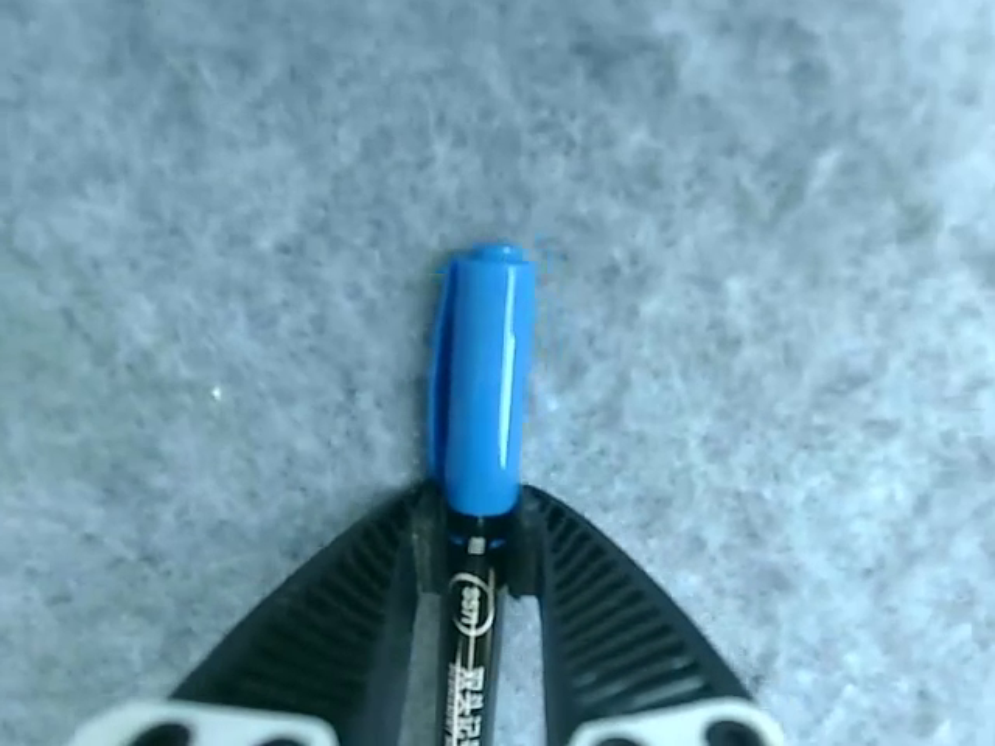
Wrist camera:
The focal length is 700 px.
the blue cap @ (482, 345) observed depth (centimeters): 11.8
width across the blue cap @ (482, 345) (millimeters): 18
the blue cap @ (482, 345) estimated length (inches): 1.8
